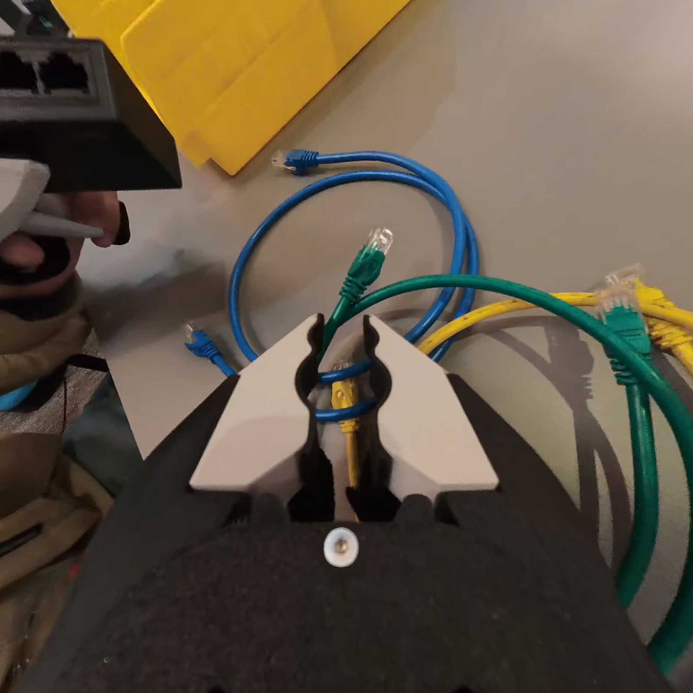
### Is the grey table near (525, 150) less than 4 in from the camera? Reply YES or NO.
NO.

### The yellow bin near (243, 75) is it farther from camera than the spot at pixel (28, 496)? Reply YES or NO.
NO.

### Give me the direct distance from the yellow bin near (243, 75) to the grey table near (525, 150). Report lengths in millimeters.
203 mm.

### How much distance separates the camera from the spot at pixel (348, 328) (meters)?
0.180 m.

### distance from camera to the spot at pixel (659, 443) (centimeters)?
12.0 cm.

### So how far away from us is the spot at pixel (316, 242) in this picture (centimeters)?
20.9 cm.

